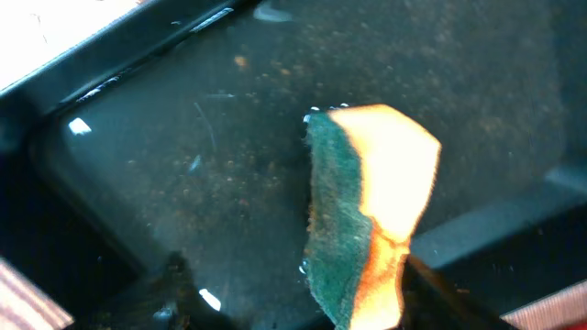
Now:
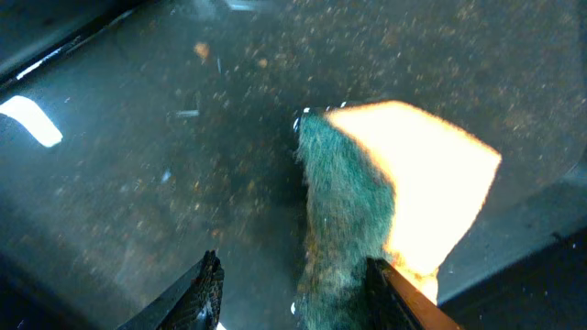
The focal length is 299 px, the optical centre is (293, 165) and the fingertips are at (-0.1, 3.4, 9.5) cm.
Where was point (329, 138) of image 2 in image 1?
[331, 130]
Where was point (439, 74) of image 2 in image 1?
[422, 84]
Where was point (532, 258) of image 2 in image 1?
[505, 240]
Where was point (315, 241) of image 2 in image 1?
[315, 208]
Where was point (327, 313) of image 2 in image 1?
[321, 266]
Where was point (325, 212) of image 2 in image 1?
[322, 184]
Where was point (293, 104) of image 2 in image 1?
[306, 103]
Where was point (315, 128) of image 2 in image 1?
[319, 122]
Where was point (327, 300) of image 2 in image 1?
[321, 256]
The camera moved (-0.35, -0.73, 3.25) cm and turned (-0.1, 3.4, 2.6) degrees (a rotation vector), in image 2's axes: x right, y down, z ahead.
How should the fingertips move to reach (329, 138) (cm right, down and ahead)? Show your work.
Match in image 1: (331, 130)
Lens distortion: small
Without the rotation = (331, 130) rotated by (0.1, -3.4, -2.6) degrees = (311, 128)
Parallax in x = 311 - 329 = -18 px
Pixels from centre = 311 - 293 = 18 px
Depth = (focal length × move right - pixels from centre × move ahead) / parallax = (299 × (-0.35) - 18 × 3.25) / (-18) = (-104.65 - 58.5) / (-18) = -163.15 / (-18) = 9.1 cm
Right of the camera = (x - centre x) × depth / focal length = (329 - 293) × 9.1 / 299 = 1.1 cm
Down from the camera = (y - centre y) × depth / focal length = (138 - 165) × 9.1 / 299 = -0.8 cm
From the fingertips = (right, down, depth) - fingertips = (1.1, -0.8, 9.1) - (-0.1, 3.4, 9.5) = (1.2, -4.2, -0.4) cm
Would closing now pinch that exact spot? no
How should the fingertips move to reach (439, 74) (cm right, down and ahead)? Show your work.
Match in image 1: (422, 84)
Lens distortion: small
Without the rotation = (422, 84) rotated by (0.1, -3.4, -2.6) degrees = (398, 80)
Parallax in x = 398 - 439 = -41 px
Pixels from centre = 398 - 293 = 105 px
Depth = (focal length × move right - pixels from centre × move ahead) / parallax = (299 × (-0.35) - 105 × 3.25) / (-41) = (-104.65 - 341.25) / (-41) = -445.9 / (-41) = 10.9 cm
Right of the camera = (x - centre x) × depth / focal length = (439 - 293) × 10.9 / 299 = 5.3 cm
Down from the camera = (y - centre y) × depth / focal length = (74 - 165) × 10.9 / 299 = -3.3 cm
From the fingertips = (right, down, depth) - fingertips = (5.3, -3.3, 10.9) - (-0.1, 3.4, 9.5) = (5.4, -6.7, 1.4) cm
Would closing now pinch that exact spot? no
